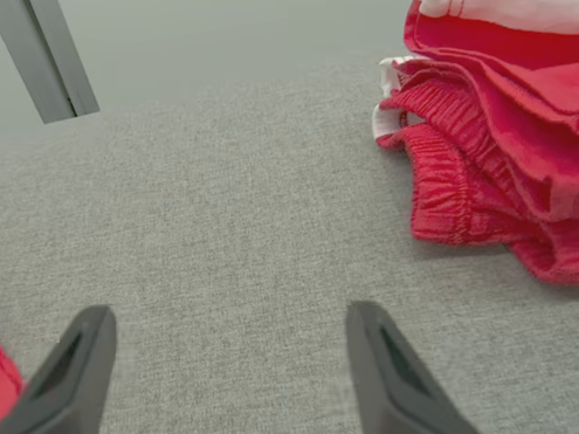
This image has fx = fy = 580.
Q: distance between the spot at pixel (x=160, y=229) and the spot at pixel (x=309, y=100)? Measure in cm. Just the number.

13.9

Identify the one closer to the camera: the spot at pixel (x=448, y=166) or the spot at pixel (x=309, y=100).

spot at pixel (x=448, y=166)

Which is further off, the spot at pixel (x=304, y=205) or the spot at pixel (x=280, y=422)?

spot at pixel (x=304, y=205)

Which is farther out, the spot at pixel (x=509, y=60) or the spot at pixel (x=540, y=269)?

spot at pixel (x=509, y=60)

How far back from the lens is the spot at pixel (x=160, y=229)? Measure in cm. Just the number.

26.4

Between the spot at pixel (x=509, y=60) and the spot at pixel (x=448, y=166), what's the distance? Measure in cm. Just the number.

7.9

